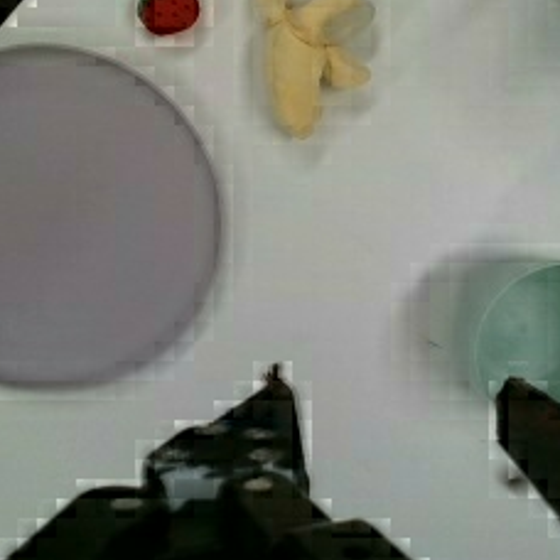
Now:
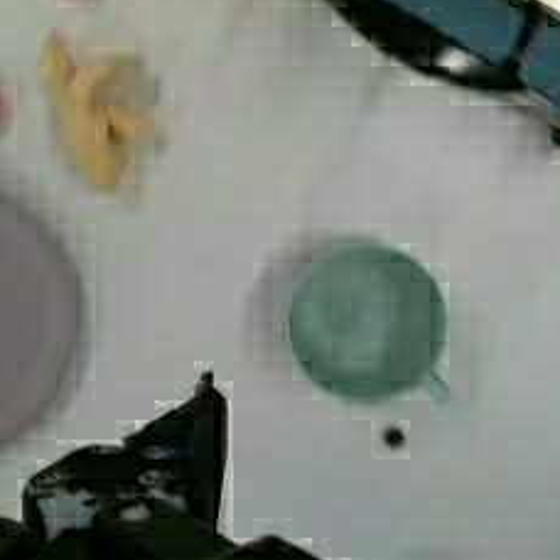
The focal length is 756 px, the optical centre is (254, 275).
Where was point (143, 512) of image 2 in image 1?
on the gripper
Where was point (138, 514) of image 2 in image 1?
on the gripper
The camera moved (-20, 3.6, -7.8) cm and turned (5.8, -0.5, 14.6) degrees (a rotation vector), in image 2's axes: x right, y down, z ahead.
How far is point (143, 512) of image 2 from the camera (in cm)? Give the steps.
Same point in image 1: it moves with the camera, so can't triangulate
Depth ~ 9.9 cm
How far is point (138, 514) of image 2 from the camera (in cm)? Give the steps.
Same point in image 1: it moves with the camera, so can't triangulate
Depth ~ 9.9 cm
